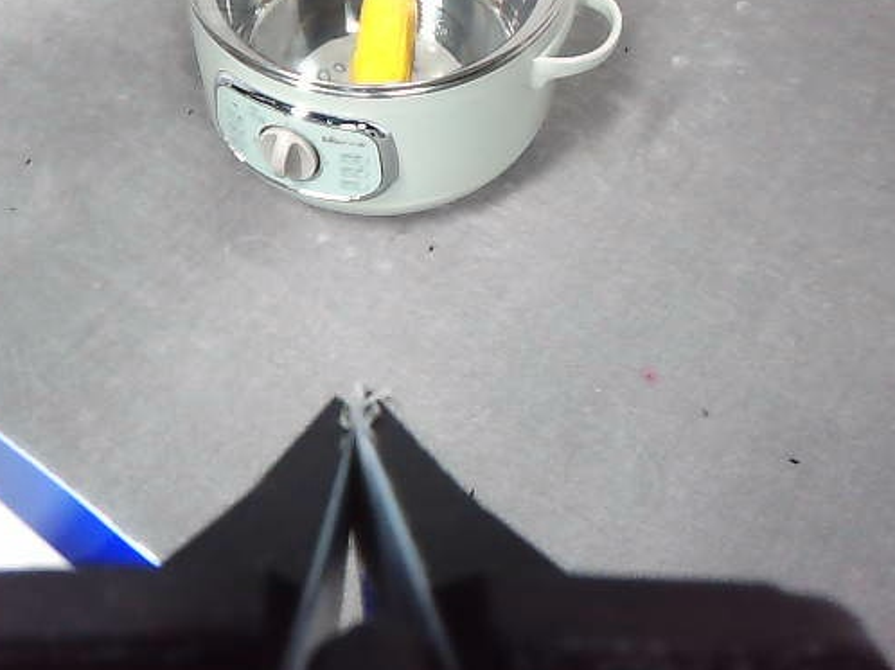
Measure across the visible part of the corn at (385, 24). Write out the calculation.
Physical span ~ 4.0 cm
Edge pixels: (357, 23), (415, 26)
Apparent span = sqrt((415 - 357)**2 + (26 - 23)**2) = 58 px
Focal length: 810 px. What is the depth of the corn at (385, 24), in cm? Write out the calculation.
Depth = focal length * physical span / apparent span = 810 * 4.0 / 58 = 55.9 cm
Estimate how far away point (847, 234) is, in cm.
54.1
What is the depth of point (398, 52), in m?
0.539
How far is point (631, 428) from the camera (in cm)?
47.8
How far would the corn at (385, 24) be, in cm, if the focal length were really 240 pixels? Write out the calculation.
Depth = focal length * physical span / apparent span = 240 * 4.0 / 58 = 16.6 cm
